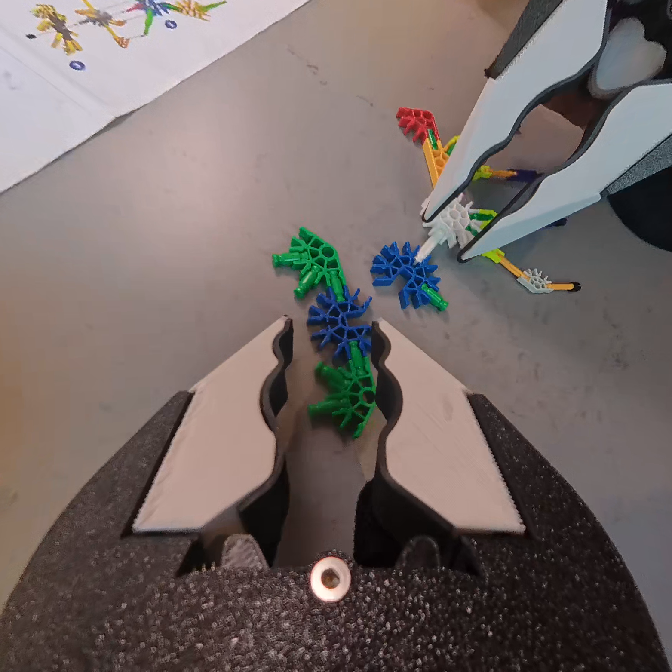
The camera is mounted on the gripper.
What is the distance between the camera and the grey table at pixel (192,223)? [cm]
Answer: About 17.3 cm
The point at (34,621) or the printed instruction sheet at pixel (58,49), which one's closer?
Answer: The point at (34,621)
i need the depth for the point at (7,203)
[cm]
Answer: About 15.5 cm
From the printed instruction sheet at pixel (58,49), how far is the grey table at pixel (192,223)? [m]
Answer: About 0.118 m
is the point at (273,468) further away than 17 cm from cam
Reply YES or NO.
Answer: NO
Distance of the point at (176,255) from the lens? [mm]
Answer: About 165 mm
